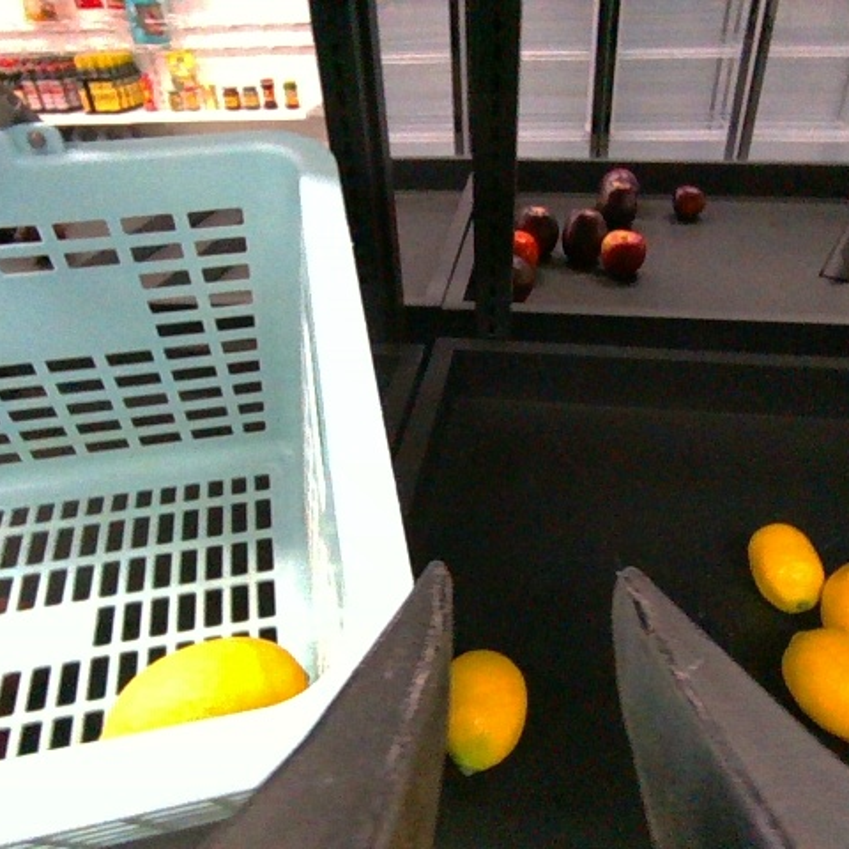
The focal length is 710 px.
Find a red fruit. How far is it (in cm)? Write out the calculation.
Location: (623, 246)
Edge pixels: (624, 230), (624, 278)
Size in pixels = 278 - 230 = 48 px
Physical size ≈ 7.8 cm
Distance from the camera = focal length · physical size / size in pixels = 710 · 7.8 / 48 = 115.4 cm
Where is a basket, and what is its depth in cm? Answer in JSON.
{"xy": [147, 458], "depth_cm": 42.5}
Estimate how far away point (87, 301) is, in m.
0.349
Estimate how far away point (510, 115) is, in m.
0.754
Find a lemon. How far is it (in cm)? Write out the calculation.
Location: (485, 681)
Edge pixels: (484, 767), (490, 651)
Size in pixels = √((490 - 484)² + (767 - 651)²) = 116 px
Physical size ≈ 7.8 cm
Distance from the camera = focal length · physical size / size in pixels = 710 · 7.8 / 116 = 47.7 cm
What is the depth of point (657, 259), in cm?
119.6
